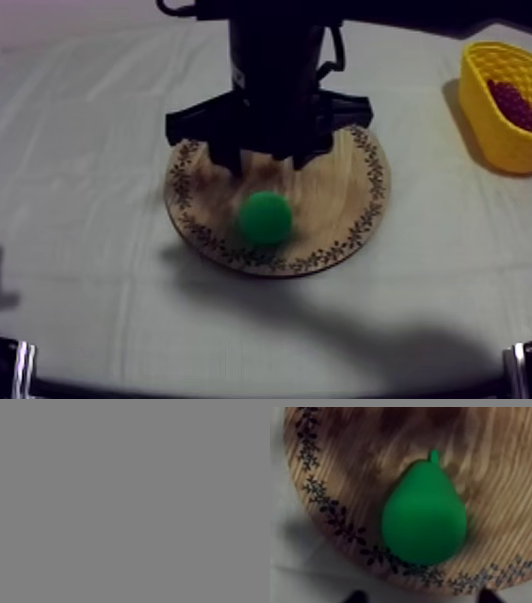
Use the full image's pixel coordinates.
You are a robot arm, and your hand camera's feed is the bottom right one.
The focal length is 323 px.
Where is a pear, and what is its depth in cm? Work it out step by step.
Pixel: (424, 517)
Endpoints: (401, 478), (443, 562)
Span in the image = sqrt((443 - 401)^2 + (562 - 478)^2) = 94 px
Actual span ≈ 6.9 cm
Distance from the camera = focal length * actual span / span in the image = 323 * 6.9 / 94 = 23.7 cm
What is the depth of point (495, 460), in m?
0.27
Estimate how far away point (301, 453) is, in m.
0.26
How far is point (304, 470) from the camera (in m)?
0.26
